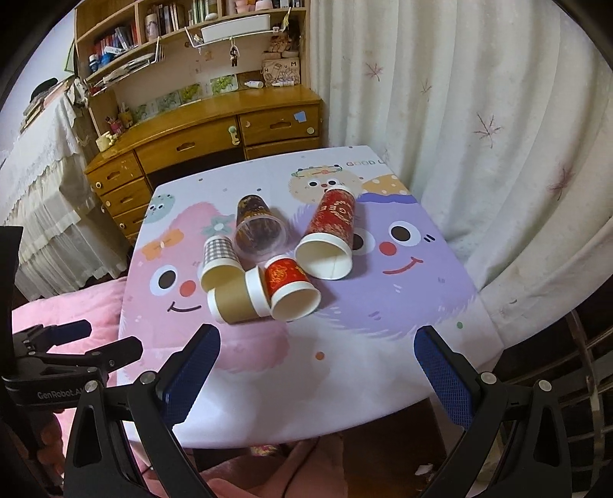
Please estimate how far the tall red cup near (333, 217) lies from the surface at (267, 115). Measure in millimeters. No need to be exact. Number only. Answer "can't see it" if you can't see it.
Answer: 745
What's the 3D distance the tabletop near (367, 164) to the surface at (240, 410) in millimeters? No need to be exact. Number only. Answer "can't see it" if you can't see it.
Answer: 639
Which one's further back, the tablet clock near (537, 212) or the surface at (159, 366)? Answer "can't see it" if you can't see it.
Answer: can't see it
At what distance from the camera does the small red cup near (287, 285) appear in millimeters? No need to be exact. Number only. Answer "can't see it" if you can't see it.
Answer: 308
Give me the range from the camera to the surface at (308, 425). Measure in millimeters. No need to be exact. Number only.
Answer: 260
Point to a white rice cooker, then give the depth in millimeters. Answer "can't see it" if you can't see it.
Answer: can't see it
